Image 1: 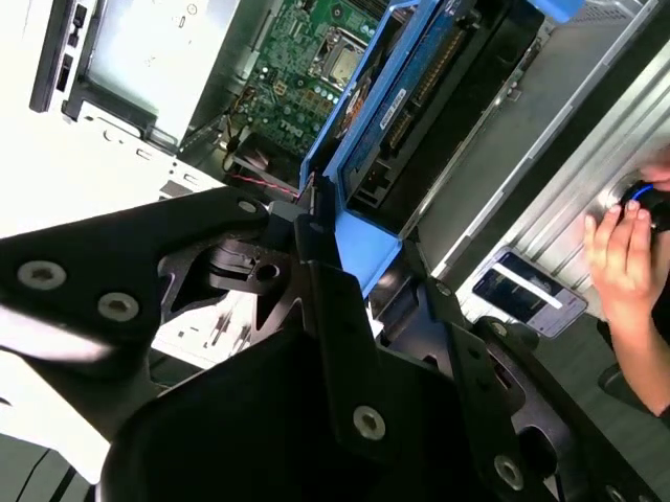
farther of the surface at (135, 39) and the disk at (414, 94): the surface at (135, 39)
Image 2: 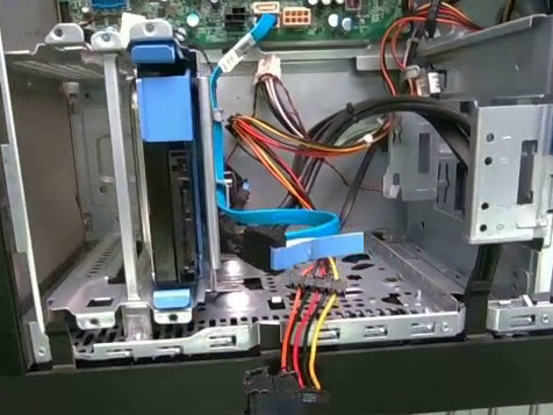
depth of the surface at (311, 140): 285 millimeters
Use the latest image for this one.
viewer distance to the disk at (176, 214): 203 millimeters
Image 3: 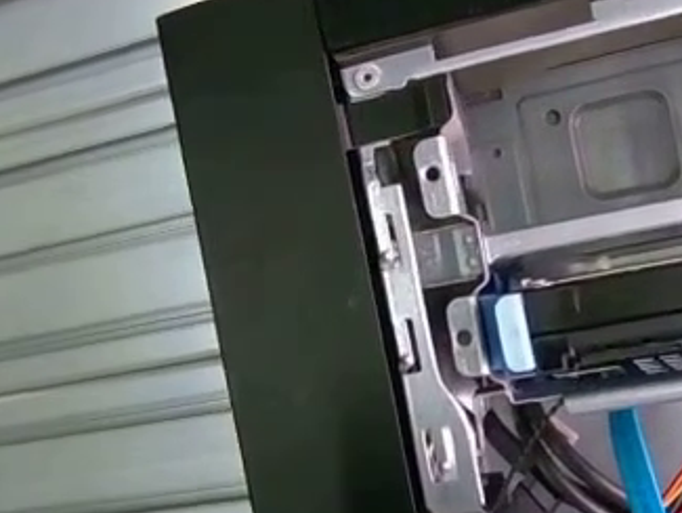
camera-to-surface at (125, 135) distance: 372 millimeters
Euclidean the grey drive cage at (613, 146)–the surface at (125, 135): 208 millimeters
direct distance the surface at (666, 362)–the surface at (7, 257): 304 millimeters
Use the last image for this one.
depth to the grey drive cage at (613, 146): 325 millimeters
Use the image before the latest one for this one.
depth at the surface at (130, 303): 206 millimeters
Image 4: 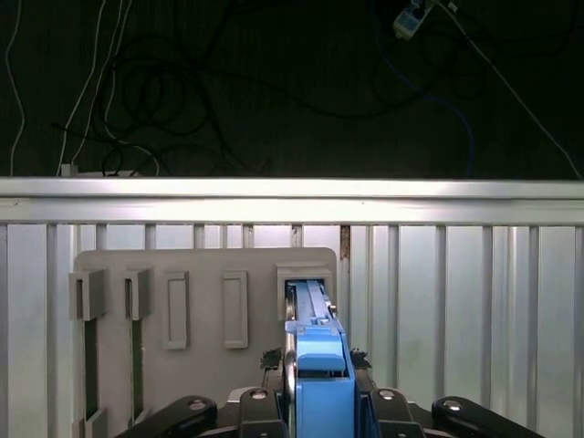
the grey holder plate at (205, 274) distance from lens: 284 millimeters
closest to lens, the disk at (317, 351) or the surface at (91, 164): the disk at (317, 351)
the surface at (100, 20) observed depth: 1119 millimeters
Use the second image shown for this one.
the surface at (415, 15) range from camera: 310 millimeters
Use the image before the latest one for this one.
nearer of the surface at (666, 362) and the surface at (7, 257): the surface at (666, 362)
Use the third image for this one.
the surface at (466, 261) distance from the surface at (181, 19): 81 millimeters
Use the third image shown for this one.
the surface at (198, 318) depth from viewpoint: 366 millimeters
